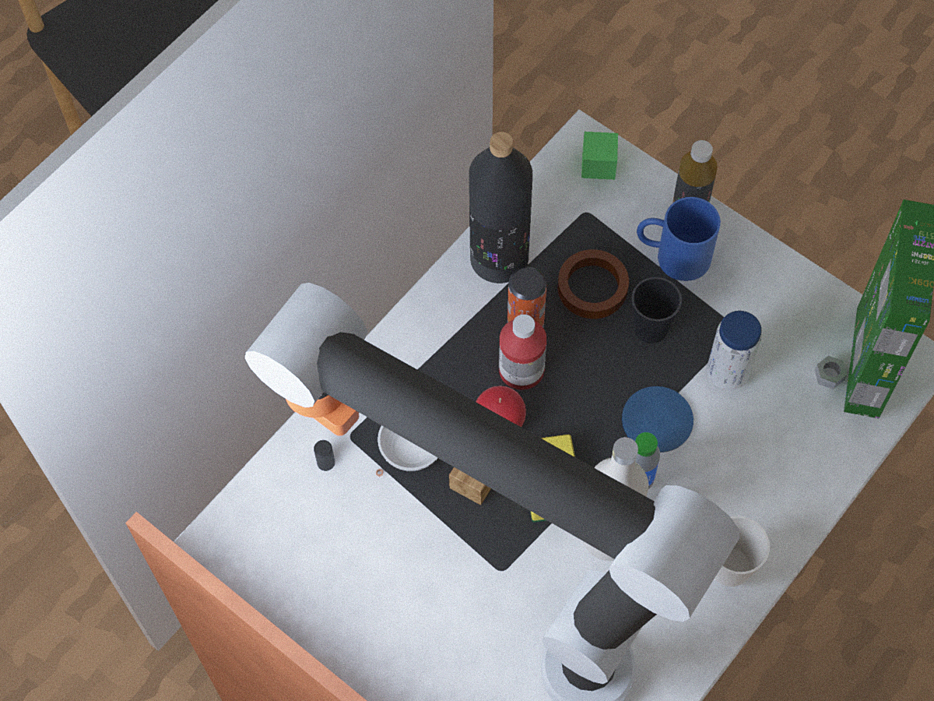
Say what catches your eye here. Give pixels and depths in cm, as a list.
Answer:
- bottle (696, 173): 242.0 cm

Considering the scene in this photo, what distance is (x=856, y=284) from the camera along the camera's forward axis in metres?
3.379

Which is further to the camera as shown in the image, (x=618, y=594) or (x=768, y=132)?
(x=768, y=132)

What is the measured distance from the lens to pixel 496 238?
92.69 inches

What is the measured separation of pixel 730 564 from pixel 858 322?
409 mm

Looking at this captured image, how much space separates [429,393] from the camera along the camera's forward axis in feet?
5.758

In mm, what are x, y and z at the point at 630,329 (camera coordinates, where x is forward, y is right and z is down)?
(2435, 240, -31)

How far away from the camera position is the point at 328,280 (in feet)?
8.804

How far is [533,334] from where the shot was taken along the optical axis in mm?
2294

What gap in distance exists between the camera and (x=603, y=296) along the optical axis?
8.069 ft

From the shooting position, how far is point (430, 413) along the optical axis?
174.5cm

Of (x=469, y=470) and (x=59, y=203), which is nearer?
(x=469, y=470)

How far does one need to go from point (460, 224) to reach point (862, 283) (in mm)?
893

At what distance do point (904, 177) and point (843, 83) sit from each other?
0.262m

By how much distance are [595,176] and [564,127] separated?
0.105 metres

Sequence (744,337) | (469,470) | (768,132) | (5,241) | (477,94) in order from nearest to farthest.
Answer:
(469,470), (5,241), (744,337), (477,94), (768,132)

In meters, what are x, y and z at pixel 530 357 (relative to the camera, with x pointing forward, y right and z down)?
(2.304, 0.088, 0.009)

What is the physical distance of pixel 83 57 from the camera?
10.120 ft
